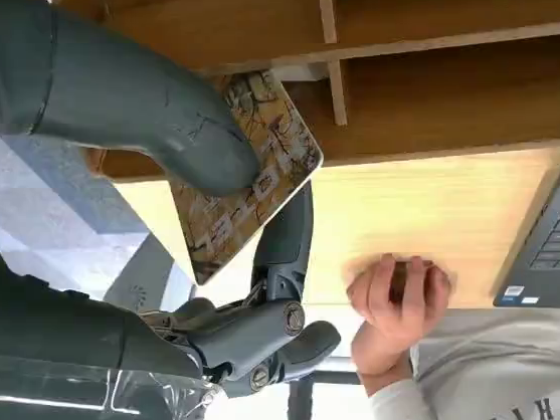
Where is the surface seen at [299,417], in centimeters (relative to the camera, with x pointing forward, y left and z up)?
(323.5, -14.2, -156.9)

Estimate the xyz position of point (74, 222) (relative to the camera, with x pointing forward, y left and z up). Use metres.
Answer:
(1.791, 0.866, -0.053)

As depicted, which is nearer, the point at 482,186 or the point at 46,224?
the point at 482,186

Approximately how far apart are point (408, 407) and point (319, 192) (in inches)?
21.12

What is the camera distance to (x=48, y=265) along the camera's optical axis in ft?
7.070

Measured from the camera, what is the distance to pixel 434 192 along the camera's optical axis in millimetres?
386

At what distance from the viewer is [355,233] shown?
0.457 meters

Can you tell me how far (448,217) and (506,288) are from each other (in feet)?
0.537

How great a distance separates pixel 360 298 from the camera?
51.6cm

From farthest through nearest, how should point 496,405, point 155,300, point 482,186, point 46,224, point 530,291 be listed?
1. point 46,224
2. point 155,300
3. point 496,405
4. point 530,291
5. point 482,186

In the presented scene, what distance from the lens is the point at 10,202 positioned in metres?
1.691

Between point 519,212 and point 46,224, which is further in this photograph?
point 46,224

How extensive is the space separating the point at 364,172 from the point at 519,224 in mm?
166

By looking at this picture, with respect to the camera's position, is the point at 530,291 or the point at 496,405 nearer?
the point at 530,291

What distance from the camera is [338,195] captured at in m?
0.403

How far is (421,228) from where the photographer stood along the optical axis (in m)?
0.438

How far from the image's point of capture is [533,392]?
27.99 inches

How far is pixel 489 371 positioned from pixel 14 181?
5.322 ft

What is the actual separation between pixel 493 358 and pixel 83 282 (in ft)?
6.947

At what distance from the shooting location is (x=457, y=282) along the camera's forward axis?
53.8 cm

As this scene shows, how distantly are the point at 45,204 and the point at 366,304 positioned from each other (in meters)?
1.574

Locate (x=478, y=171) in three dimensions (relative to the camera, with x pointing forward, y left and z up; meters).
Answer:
(0.359, -0.160, 0.031)

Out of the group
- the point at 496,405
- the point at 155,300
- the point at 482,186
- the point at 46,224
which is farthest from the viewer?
the point at 46,224
